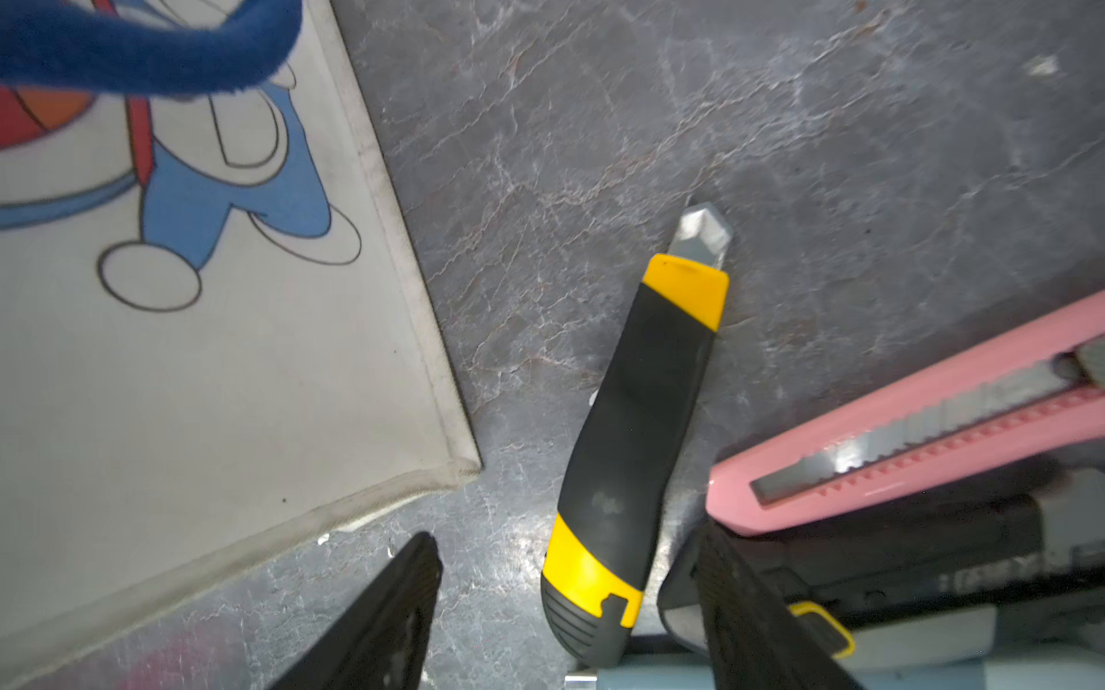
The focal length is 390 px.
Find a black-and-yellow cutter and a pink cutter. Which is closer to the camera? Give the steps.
Black-and-yellow cutter: at (635, 427), depth ≈ 13.9 cm
Pink cutter: at (895, 480), depth ≈ 11.7 cm
Compare the depths: 11.7 < 13.9
Closer: pink cutter
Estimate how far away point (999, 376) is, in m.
0.108
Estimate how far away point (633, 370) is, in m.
0.141
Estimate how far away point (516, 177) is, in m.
0.173
